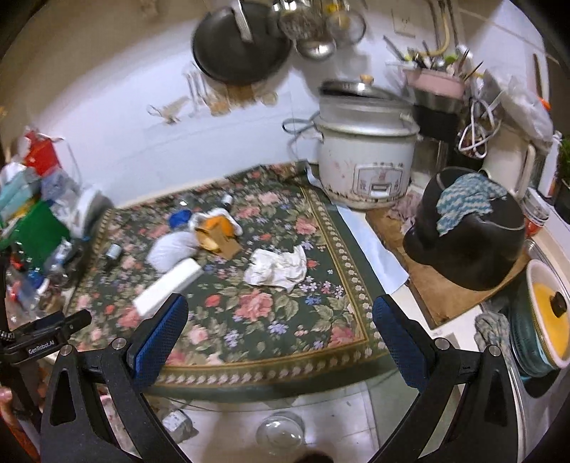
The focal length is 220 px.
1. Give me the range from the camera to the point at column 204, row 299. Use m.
0.367m
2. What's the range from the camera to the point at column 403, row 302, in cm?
30.4cm
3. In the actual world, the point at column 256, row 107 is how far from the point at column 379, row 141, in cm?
34.4cm
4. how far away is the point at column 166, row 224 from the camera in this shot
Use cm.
56.8cm
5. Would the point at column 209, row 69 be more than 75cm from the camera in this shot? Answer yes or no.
No
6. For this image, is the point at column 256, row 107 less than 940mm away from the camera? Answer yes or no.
Yes
